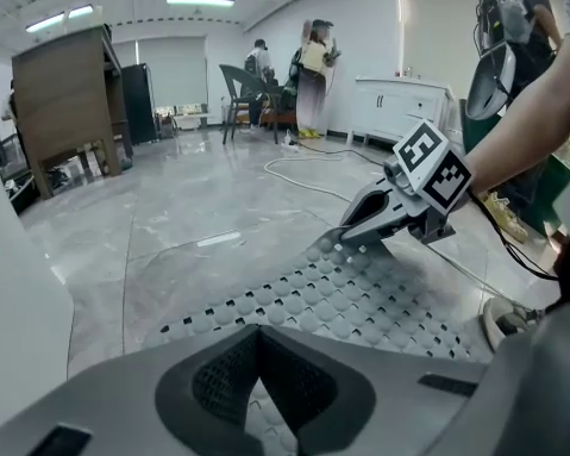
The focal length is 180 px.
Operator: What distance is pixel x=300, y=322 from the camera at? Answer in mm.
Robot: 179
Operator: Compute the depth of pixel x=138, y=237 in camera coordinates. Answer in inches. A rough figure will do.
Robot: 12
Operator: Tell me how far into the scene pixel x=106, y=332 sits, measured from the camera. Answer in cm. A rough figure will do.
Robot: 13
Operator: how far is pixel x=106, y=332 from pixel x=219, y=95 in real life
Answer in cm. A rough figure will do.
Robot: 538
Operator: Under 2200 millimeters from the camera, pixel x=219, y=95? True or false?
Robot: False
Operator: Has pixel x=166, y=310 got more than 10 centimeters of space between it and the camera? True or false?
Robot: True
